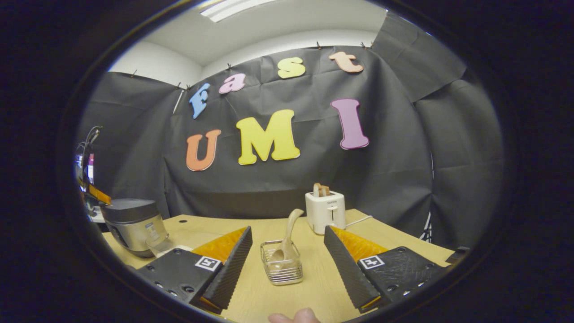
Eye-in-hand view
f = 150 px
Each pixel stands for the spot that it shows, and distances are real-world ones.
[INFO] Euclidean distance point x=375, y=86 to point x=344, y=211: 85 centimetres.
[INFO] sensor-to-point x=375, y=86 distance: 63 centimetres.
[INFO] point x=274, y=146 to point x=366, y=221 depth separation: 23 centimetres.
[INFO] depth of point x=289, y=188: 77 centimetres.
